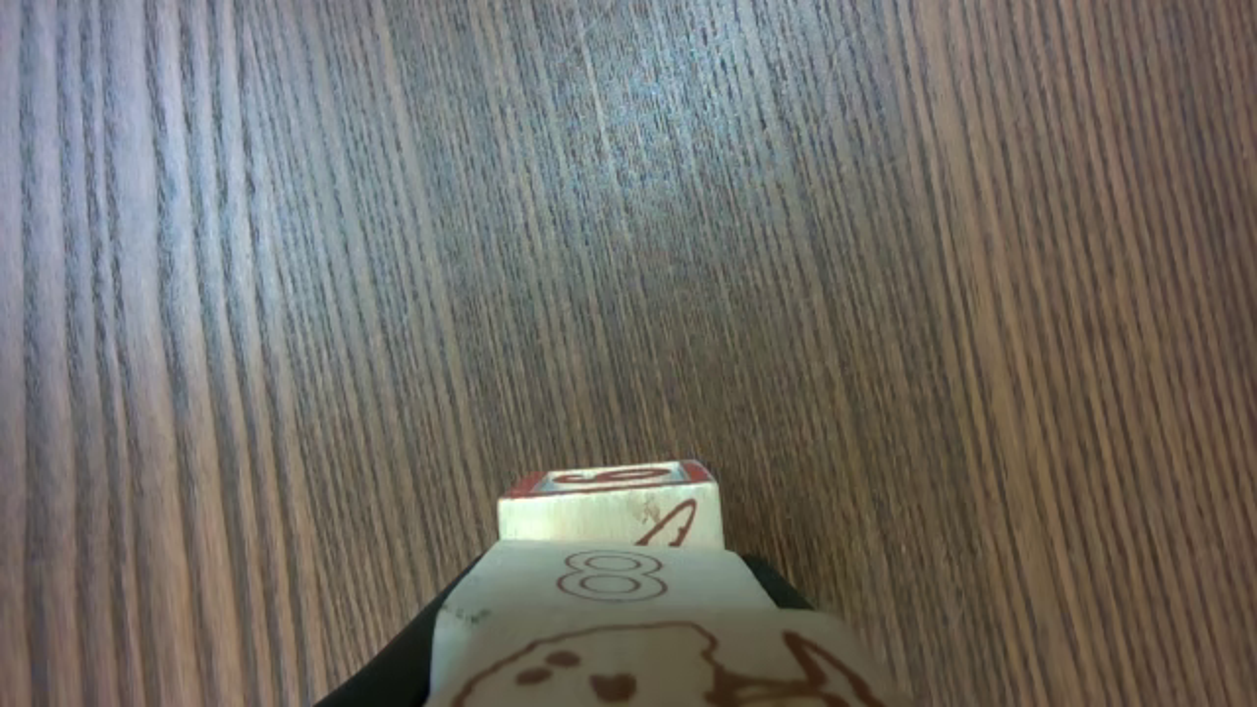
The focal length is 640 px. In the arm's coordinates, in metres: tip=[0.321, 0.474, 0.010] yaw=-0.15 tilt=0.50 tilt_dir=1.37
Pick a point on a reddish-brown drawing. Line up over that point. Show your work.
Reddish-brown drawing: at (600, 660)
Where the gripper would land: (619, 554)
Gap right in the picture ≈ -0.002 m
Gap up in the picture ≈ 0.006 m (as if seen from straight overhead; perspective puts the point's pixel below the landing spot)
Picture right, in the arm's axes = (cos(yaw), sin(yaw)) = (cos(-0.15), sin(-0.15)) = (0.989, -0.149)
Picture up, in the arm's axes = (-sin(yaw), cos(yaw)) = (0.149, 0.989)
Move = gap right * picture right + gap up * picture up = -0.002 * (0.989, -0.149) + 0.006 * (0.149, 0.989) = (-0.001, 0.006) m
Target = tip + move = (0.321, 0.474) + (-0.001, 0.006) = (0.320, 0.480) m
Length of the move = sqrt((-0.001)^2 + 0.006^2) = 0.006 m
Lined up before the move (within 0.02 m)? 0.006 < 0.02, so yes
